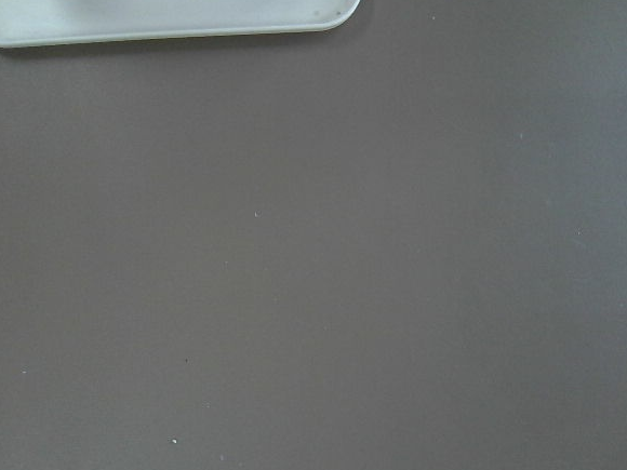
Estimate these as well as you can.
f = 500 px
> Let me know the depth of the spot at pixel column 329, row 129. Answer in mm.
383mm.
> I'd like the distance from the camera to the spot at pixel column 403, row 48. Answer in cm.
38.6cm.
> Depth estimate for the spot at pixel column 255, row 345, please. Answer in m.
0.375m.
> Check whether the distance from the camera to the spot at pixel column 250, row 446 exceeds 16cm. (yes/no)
Yes.
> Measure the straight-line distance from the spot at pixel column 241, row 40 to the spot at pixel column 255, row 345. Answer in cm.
23.1cm.
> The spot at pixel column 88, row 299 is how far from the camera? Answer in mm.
376mm.
